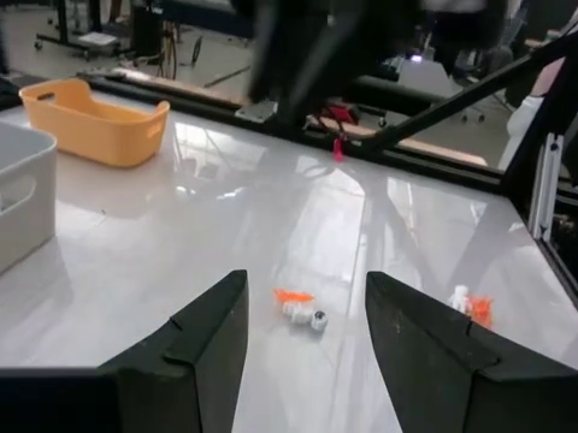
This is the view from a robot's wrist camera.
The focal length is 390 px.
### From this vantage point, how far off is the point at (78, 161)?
43.5cm

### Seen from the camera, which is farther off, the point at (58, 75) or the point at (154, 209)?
The point at (58, 75)

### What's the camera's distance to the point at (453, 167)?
61.9cm

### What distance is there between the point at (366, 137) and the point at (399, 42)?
38.9cm

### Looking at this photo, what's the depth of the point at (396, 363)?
8.6cm

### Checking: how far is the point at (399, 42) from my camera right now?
21.6cm

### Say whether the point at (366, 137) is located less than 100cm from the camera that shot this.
Yep

